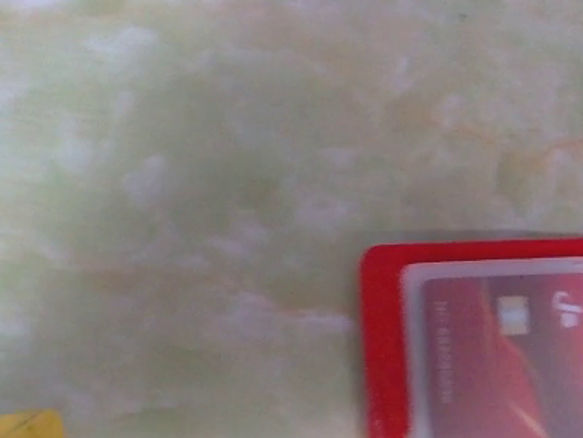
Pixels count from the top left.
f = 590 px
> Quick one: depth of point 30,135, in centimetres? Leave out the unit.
16.6
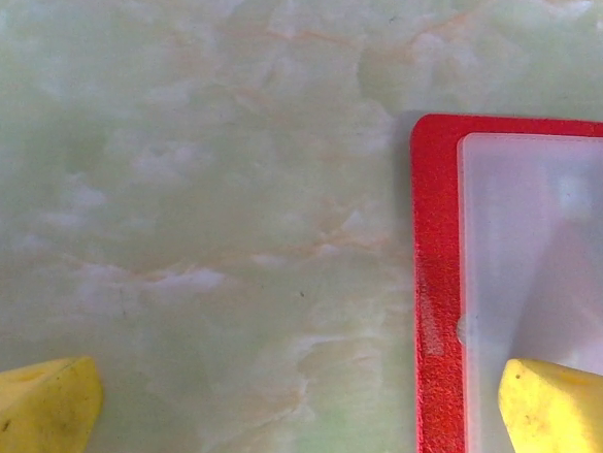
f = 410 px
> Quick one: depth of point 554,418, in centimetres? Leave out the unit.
7.7
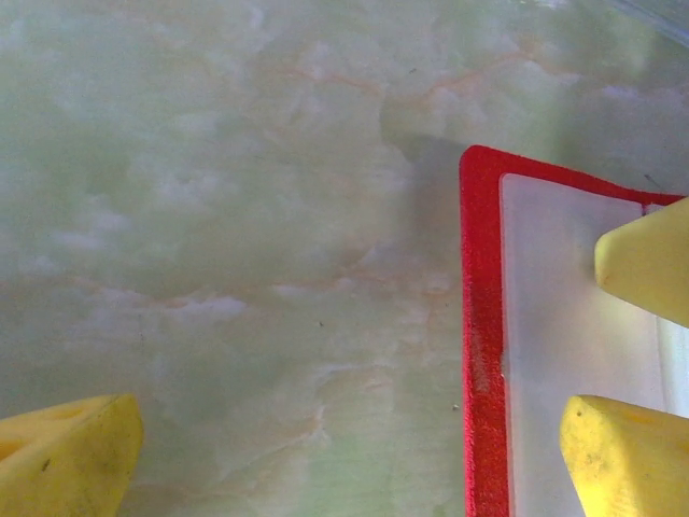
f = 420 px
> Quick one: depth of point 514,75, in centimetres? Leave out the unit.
13.7
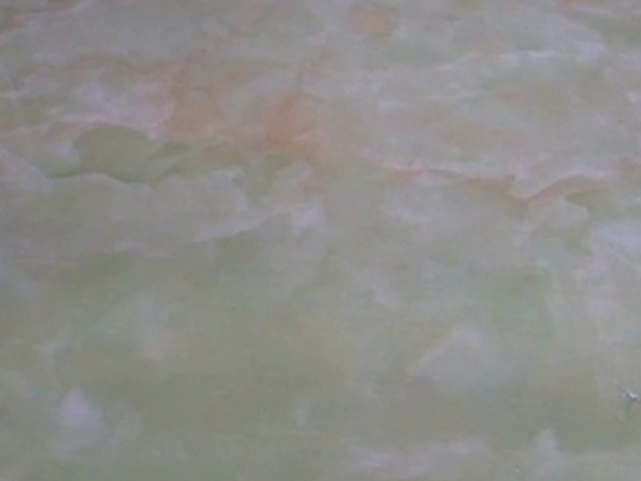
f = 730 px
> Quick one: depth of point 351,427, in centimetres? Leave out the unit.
17.9
